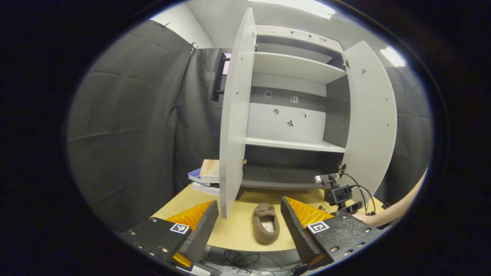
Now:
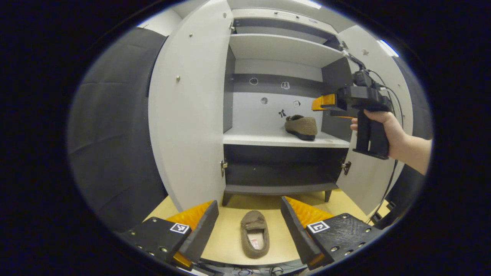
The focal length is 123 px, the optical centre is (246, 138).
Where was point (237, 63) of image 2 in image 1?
[255, 76]
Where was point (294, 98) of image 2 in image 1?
[301, 111]
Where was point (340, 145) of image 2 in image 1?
[337, 150]
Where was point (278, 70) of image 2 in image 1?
[289, 85]
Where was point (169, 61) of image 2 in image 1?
[233, 82]
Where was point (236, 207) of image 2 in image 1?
[247, 200]
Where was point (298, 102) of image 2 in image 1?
[304, 114]
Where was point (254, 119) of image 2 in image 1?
[266, 126]
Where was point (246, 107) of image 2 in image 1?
[260, 116]
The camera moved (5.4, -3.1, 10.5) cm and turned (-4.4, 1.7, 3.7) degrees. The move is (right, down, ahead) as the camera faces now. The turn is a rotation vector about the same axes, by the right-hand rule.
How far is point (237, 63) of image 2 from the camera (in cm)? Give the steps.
Same point in image 1: (255, 76)
Lens distortion: too large to triangulate
Depth by eye: about 53.5 cm
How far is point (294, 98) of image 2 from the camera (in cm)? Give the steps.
Same point in image 1: (301, 111)
Lens distortion: too large to triangulate
Depth by eye: about 57.6 cm
